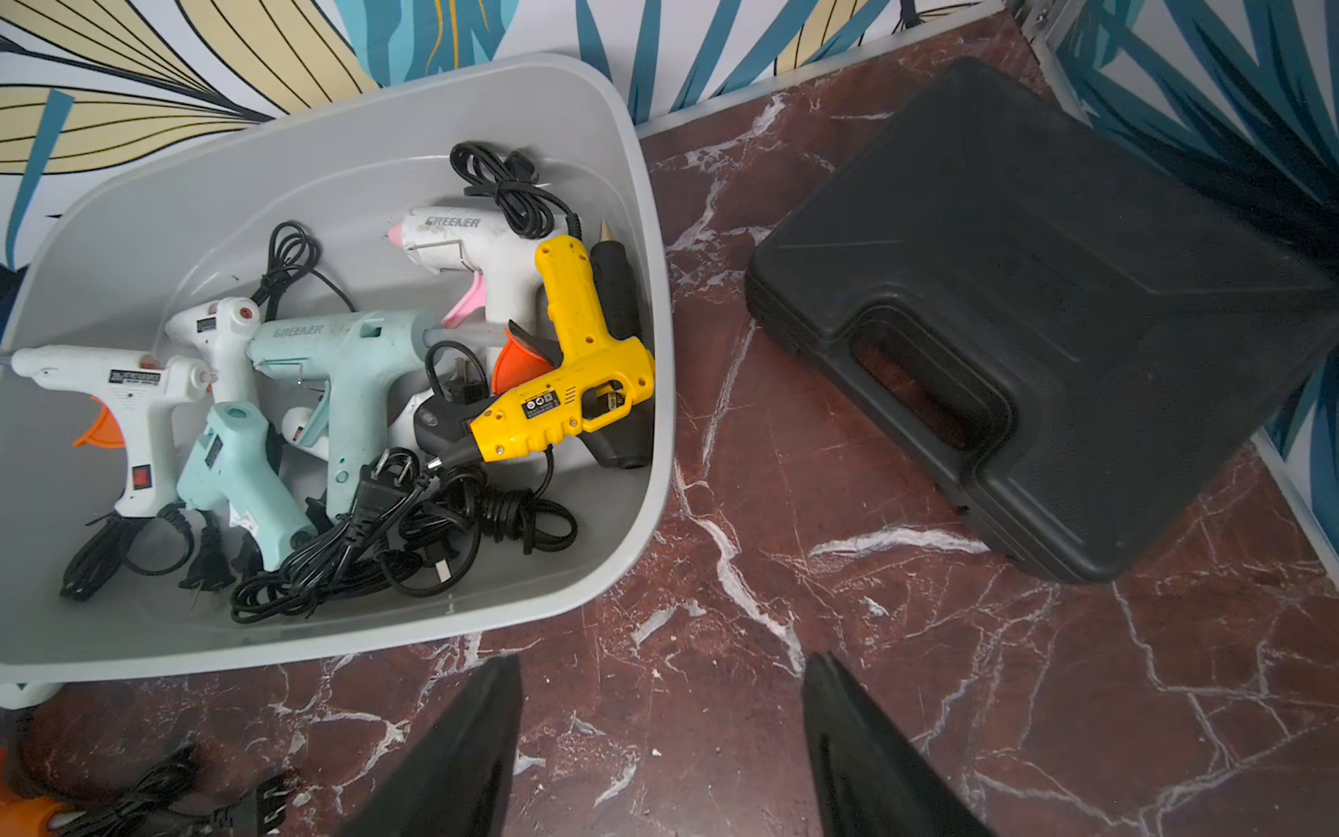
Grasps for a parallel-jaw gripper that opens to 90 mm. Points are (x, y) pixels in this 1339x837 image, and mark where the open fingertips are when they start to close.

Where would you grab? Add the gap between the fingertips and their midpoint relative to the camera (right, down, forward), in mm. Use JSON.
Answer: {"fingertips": [[196, 413], [271, 453]], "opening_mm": 74, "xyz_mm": [-281, 13, 310]}

